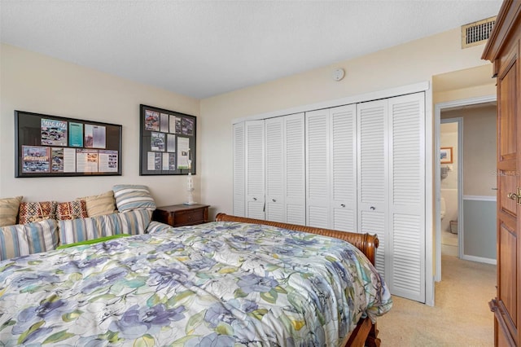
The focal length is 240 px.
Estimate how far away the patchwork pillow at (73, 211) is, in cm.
265.8
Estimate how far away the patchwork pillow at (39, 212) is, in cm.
245.5
